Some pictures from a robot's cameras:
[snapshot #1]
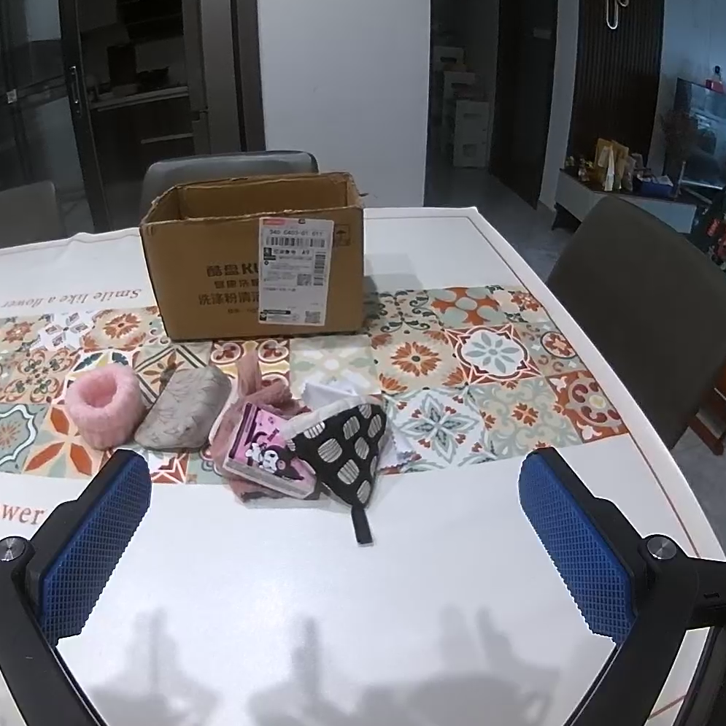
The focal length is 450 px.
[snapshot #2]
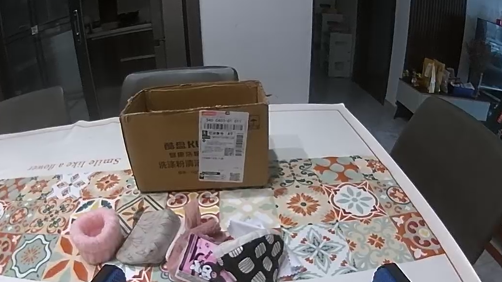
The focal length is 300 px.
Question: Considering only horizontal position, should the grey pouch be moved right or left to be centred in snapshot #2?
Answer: right

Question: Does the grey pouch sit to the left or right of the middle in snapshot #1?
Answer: left

